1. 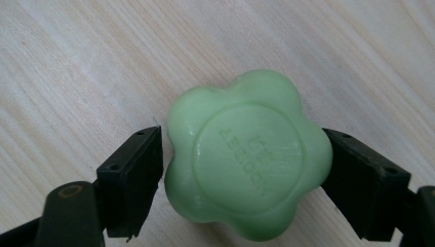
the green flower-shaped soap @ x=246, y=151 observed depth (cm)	7
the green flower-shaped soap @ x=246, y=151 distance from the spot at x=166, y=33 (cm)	8
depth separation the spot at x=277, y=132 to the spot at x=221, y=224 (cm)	5
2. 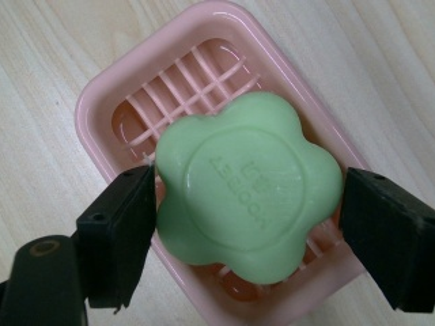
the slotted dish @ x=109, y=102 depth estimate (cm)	12
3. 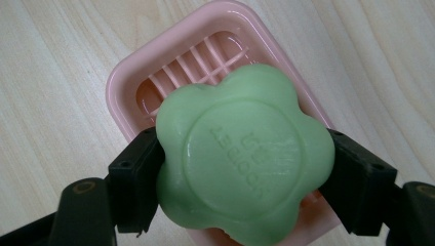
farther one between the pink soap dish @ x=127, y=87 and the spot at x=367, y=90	spot at x=367, y=90
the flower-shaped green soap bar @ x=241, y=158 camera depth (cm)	7
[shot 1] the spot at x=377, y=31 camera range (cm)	11
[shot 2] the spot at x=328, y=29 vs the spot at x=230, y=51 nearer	spot at x=230, y=51
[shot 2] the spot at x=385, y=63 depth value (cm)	14
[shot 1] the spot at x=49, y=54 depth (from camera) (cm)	11
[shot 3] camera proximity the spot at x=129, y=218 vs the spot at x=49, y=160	spot at x=129, y=218
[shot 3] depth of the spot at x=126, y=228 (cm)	7
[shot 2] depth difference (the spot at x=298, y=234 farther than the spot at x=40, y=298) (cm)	4
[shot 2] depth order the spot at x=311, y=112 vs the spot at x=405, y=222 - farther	spot at x=311, y=112
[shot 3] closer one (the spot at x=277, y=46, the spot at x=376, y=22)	spot at x=277, y=46
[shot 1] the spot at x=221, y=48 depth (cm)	11
